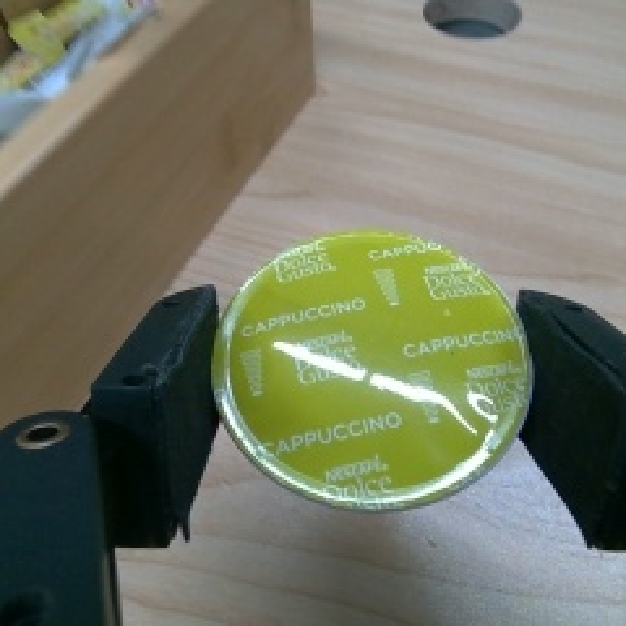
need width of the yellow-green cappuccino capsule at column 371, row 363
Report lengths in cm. 4.7
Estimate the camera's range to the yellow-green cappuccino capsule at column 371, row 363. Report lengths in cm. 8.2
